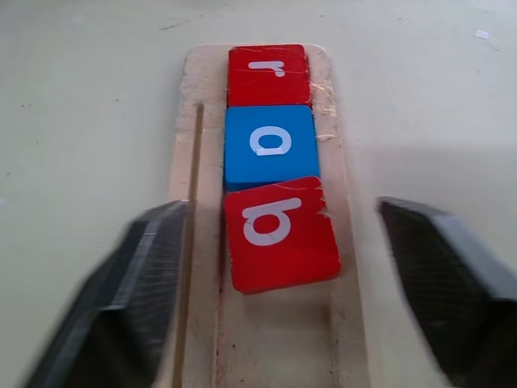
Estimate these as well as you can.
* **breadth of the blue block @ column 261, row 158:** 3.0 cm
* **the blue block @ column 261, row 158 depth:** 10.3 cm
